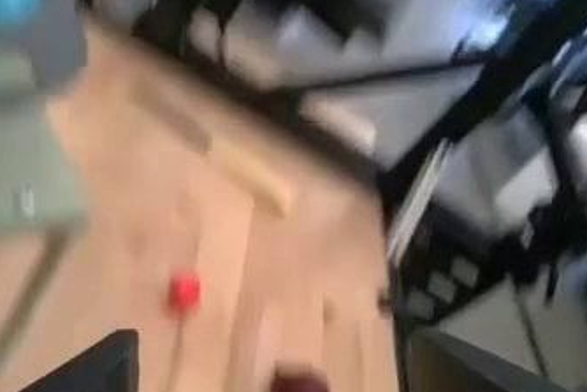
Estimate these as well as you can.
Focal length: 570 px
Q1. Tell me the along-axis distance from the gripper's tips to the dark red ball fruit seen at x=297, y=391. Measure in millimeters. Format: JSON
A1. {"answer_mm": 269}

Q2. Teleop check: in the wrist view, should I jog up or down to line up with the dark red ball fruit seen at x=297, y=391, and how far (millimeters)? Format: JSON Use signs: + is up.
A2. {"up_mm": -192}

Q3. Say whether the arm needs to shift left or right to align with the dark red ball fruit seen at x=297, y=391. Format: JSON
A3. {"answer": "right"}

